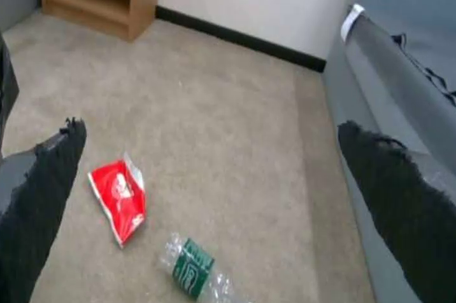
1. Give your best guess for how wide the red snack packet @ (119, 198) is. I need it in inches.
3.4 inches.
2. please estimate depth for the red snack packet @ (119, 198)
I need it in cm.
61.9 centimeters.
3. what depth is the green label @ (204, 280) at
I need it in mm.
522 millimeters.
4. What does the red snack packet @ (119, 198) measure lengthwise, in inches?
5.7 inches.
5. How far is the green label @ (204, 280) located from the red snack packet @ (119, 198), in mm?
211 millimeters.
